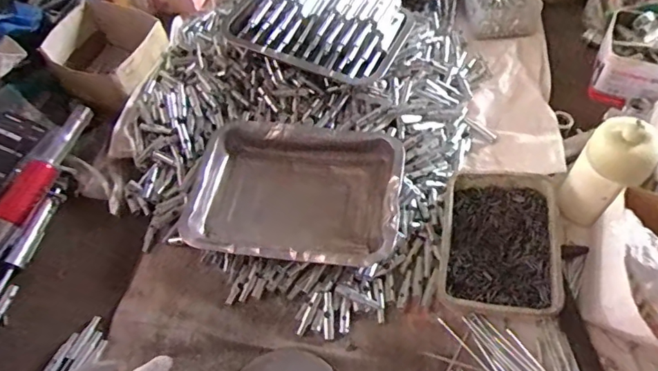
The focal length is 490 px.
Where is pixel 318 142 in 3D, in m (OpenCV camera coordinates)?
(-0.014, -0.056, 0.637)

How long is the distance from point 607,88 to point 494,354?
422 millimetres

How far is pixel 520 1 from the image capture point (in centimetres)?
81.8

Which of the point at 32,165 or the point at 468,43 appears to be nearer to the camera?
the point at 32,165

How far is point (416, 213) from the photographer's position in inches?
23.39

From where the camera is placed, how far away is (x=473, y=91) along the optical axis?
2.362 ft

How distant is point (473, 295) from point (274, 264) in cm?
22.8

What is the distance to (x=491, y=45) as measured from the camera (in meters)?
0.784

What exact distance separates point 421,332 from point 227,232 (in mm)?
254

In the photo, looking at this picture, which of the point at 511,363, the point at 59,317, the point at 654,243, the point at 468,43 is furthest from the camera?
the point at 468,43

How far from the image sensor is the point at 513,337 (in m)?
0.523

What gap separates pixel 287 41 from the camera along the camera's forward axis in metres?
0.699

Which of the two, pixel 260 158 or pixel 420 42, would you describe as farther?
pixel 420 42

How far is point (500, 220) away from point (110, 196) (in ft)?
1.620

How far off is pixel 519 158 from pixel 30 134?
66.0cm

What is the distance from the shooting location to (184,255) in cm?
60.7

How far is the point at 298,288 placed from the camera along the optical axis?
564mm

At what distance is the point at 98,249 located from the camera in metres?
0.615

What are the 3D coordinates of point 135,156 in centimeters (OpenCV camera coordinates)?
(-26.8, -4.0, 67.2)

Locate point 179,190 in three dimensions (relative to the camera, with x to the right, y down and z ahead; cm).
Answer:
(-19.6, 0.7, 63.6)

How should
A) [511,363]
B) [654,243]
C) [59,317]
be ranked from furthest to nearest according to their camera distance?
[59,317] > [511,363] > [654,243]

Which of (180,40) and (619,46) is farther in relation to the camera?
(180,40)

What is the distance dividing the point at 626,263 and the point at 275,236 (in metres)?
0.369
